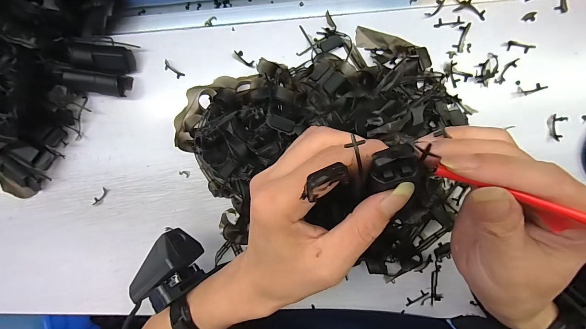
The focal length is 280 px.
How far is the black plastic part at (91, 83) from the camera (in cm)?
26.3
